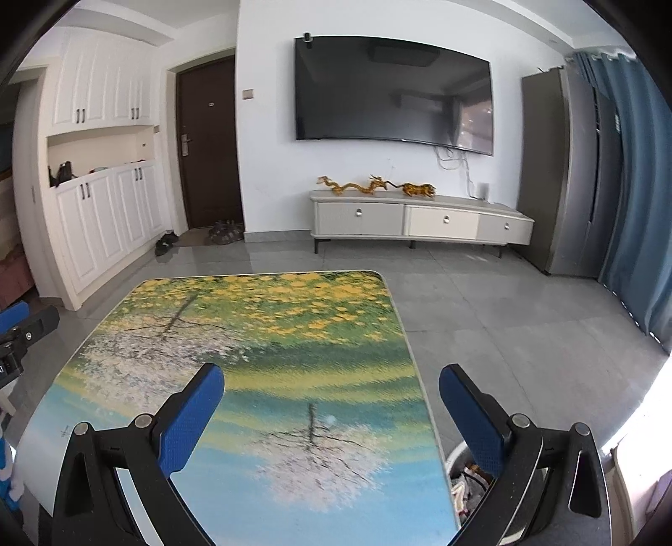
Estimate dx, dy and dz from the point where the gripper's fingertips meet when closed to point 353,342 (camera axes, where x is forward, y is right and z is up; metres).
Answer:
(0.221, 0.029, -0.032)

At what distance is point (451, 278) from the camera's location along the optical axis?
4.905ft

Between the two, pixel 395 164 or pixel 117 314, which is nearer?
pixel 117 314

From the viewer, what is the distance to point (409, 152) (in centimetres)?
168.8

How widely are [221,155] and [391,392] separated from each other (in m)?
2.737

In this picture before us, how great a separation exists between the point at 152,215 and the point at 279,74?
71.83 inches

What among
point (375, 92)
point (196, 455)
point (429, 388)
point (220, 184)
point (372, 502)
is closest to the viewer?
point (372, 502)

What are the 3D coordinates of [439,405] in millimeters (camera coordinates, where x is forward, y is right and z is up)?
(743, 356, -370)

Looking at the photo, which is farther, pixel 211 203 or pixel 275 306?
pixel 211 203

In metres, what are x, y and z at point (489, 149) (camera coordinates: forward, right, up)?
(1.556, 1.270, 1.149)

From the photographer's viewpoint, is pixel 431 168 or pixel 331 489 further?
pixel 431 168

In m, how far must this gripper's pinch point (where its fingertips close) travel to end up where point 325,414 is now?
0.154

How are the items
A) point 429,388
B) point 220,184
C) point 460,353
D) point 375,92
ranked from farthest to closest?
point 220,184 > point 375,92 > point 460,353 > point 429,388

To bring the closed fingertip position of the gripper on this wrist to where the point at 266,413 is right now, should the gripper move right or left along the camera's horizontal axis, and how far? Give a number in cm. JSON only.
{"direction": "left", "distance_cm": 7.1}

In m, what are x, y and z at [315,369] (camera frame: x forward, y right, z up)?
(0.310, -0.020, -0.095)

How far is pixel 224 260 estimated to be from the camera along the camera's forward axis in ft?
5.905

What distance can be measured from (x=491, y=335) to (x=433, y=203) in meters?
1.002

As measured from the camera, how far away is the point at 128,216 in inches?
69.22

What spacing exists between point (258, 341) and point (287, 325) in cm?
5.3

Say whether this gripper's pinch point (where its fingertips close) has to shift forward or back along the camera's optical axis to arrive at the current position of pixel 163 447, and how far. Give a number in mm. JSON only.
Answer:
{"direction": "back", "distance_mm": 76}

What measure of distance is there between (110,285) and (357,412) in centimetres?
225.3

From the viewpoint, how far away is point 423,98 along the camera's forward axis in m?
1.414

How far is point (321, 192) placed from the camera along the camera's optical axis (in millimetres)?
1758

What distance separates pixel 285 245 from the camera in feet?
6.481

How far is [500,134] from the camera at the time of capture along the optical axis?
152.2 centimetres

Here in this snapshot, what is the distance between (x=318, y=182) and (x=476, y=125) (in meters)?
1.357

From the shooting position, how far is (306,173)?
1.801 meters
